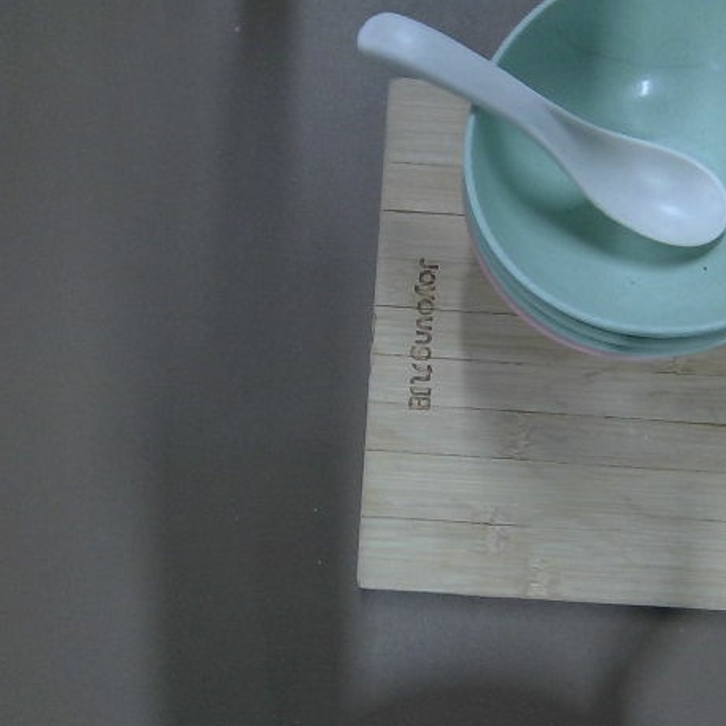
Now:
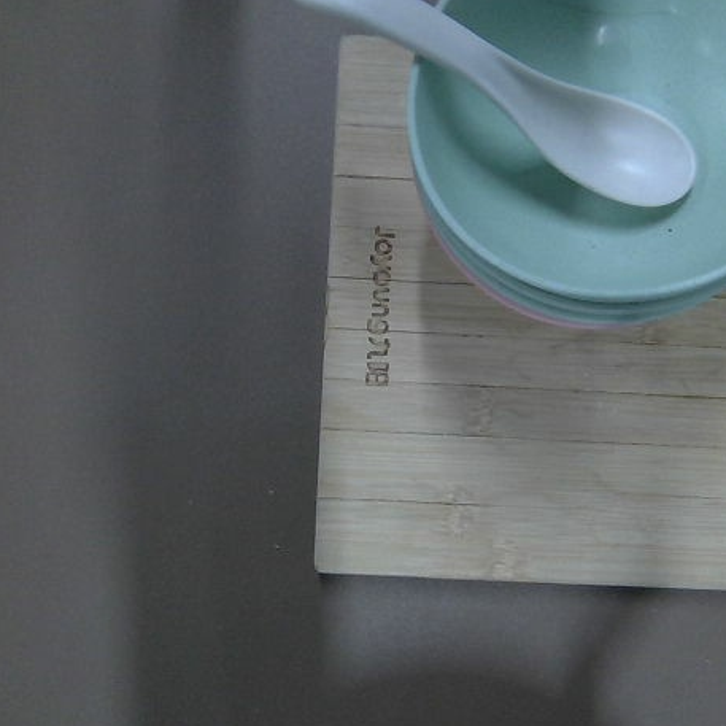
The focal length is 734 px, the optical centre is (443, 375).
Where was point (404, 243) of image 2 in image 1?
[447, 275]
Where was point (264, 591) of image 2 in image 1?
[306, 605]
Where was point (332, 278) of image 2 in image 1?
[378, 307]
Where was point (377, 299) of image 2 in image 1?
[420, 327]
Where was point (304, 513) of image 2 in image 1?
[346, 531]
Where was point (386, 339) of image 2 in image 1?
[429, 365]
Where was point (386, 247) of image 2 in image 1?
[430, 277]
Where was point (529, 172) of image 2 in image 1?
[572, 211]
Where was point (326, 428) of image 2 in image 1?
[370, 449]
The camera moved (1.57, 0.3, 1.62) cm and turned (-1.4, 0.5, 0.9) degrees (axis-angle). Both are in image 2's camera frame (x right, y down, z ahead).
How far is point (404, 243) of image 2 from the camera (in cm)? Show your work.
In image 1: (447, 275)
Lens distortion: small
Corrected for the turn = (447, 275) rotated by (1.4, -0.5, -0.9) degrees = (439, 257)
Shift in x = 439 − 404 = 35 px
Pixels from centre = 439 − 443 = -4 px
Depth = (focal length × move right − pixels from centre × move ahead) / shift = (734 × 1.57 − (-4) × 1.62) / 35 = (1152.38 − (-6.48)) / 35 = 1158.86 / 35 = 33.1 cm
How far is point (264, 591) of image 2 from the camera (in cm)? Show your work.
In image 1: (306, 605)
Lens distortion: small
Corrected for the turn = (306, 605) rotated by (1.4, -0.5, -0.9) degrees = (304, 588)
Shift in x = 304 − 264 = 40 px
Pixels from centre = 304 − 443 = -139 px
Depth = (focal length × move right − pixels from centre × move ahead) / shift = (734 × 1.57 − (-139) × 1.62) / 40 = (1152.38 − (-225.18)) / 40 = 1377.56 / 40 = 34.4 cm
